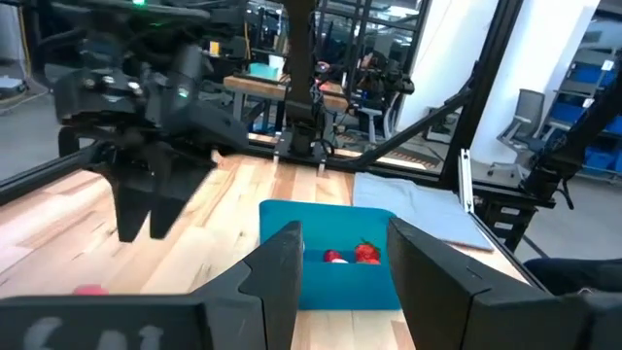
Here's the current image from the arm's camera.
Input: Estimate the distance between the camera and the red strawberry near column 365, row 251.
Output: 40.7 centimeters
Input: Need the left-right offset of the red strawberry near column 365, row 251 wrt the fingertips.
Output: right: 5.6 centimeters
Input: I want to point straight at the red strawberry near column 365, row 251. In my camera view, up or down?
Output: down
